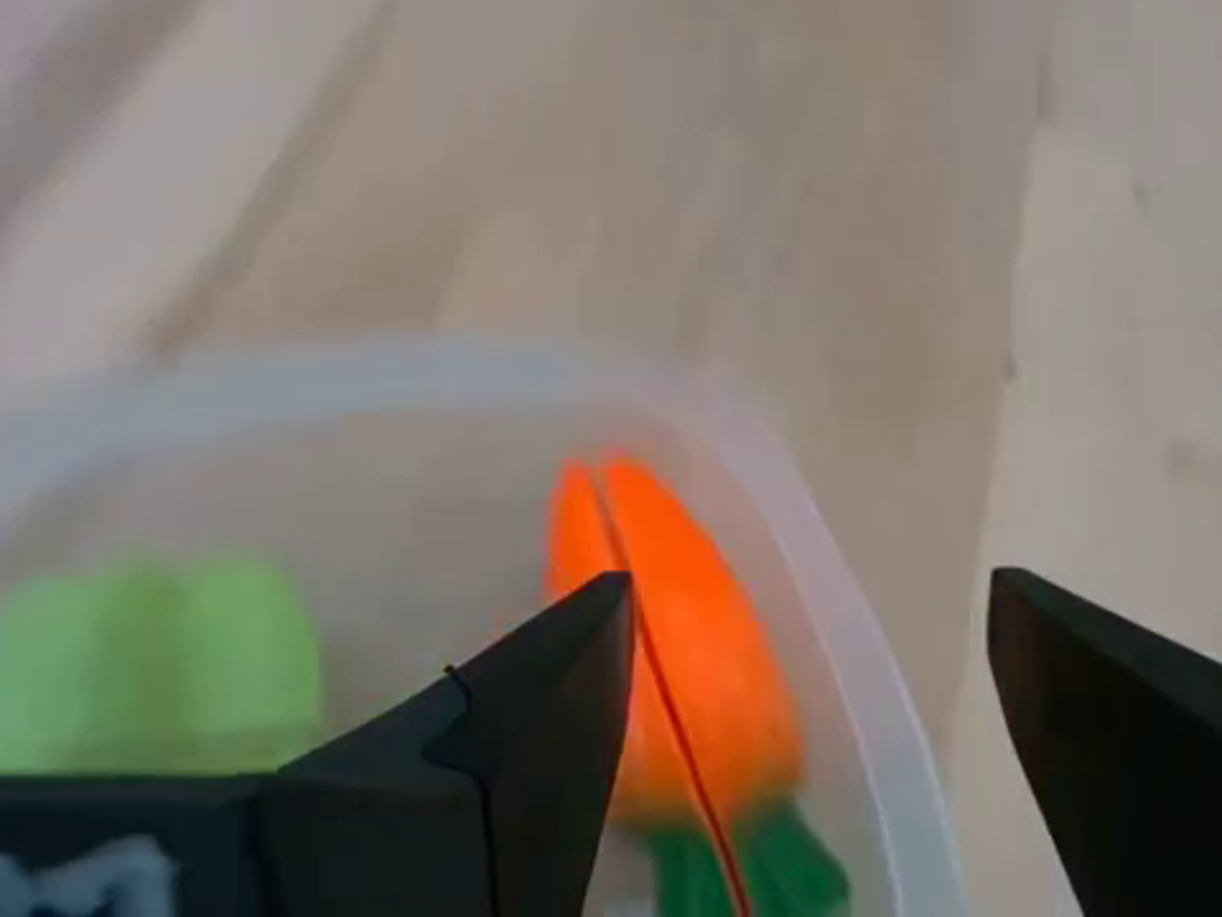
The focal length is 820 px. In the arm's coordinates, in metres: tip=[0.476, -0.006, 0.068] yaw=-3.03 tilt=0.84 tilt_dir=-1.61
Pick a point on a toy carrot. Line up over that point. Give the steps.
Toy carrot: at (711, 765)
Going straight down, the gripper lands at: (764, 655)
Offset right in the image: about -0.009 m
Offset up in the image: about -0.017 m
Image right, in the arm's axes = (cos(yaw), sin(yaw)) = (cos(-3.03), sin(-3.03)) = (-0.994, -0.111)
Image up, in the arm's axes = (-sin(yaw), cos(yaw)) = (0.111, -0.994)
Move = offset right * image right + offset up * image up = -0.009 * (-0.994, -0.111) + (-0.017) * (0.111, -0.994) = (0.007, 0.018) m
New position = tip + move = (0.476, -0.006) + (0.007, 0.018) = (0.483, 0.012) m
Distance to move = sqrt(0.007^2 + 0.018^2) = 0.019 m
Already lined up (within 0.02 m)? 0.019 < 0.02, so yes
